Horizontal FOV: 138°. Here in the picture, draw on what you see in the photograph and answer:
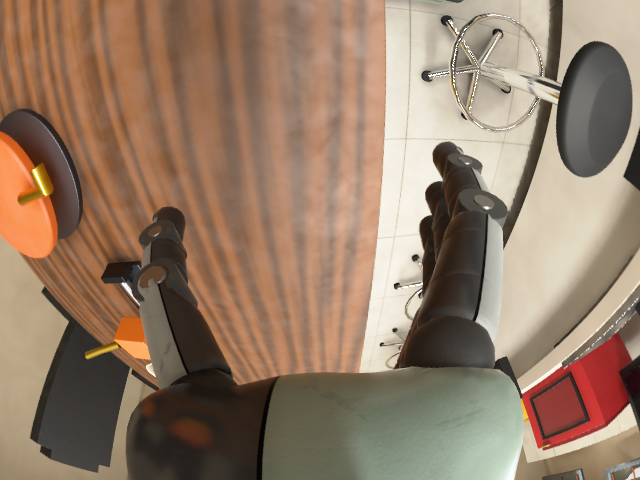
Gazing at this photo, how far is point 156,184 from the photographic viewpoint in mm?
309

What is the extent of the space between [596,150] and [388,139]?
0.805m

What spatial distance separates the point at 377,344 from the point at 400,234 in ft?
4.229

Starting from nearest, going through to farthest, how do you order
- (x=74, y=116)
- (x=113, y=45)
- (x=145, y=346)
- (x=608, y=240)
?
(x=113, y=45), (x=74, y=116), (x=145, y=346), (x=608, y=240)

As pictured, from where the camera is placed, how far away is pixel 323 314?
0.525m

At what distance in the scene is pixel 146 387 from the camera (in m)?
2.560

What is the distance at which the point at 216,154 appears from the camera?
0.294 meters

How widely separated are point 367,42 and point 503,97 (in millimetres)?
1128

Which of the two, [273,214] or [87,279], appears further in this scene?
[87,279]

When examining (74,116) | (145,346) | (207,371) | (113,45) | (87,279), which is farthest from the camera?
(87,279)

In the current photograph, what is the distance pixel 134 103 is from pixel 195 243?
0.227 meters

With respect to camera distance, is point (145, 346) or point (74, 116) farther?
point (145, 346)

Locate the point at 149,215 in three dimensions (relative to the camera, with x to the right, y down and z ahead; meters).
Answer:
(-0.256, -0.037, 0.340)

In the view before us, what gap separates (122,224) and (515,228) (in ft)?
5.565

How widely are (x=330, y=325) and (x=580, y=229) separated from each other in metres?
1.149

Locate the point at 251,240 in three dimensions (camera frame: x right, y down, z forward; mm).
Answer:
(-102, 1, 386)

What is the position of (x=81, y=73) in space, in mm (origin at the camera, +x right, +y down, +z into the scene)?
(-300, -210, 187)

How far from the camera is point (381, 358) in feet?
8.074

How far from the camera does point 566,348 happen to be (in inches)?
29.60

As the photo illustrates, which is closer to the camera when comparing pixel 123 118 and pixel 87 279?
pixel 123 118

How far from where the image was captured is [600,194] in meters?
0.617

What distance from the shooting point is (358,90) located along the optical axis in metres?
0.257

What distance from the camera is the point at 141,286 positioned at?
0.081m
